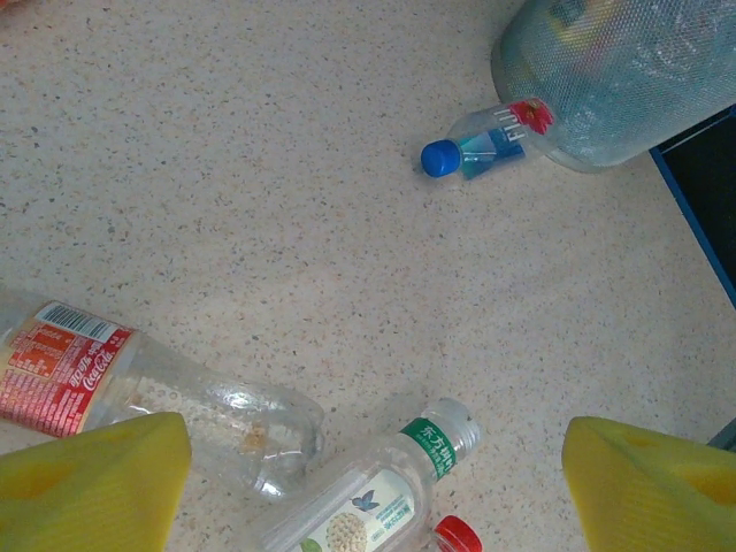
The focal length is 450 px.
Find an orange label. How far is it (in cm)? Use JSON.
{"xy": [58, 359], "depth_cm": 20.8}
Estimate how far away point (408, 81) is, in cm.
45.2
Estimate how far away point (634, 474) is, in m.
0.069
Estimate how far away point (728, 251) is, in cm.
59.1
